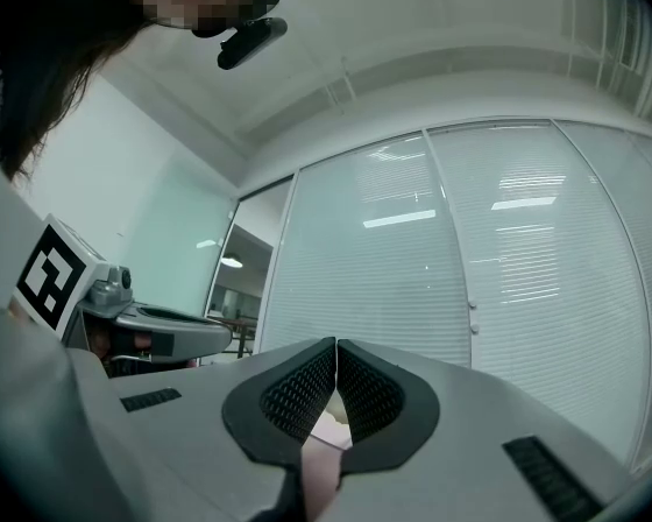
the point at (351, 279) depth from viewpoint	87 cm
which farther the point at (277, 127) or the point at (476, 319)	the point at (277, 127)
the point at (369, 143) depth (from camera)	113 cm
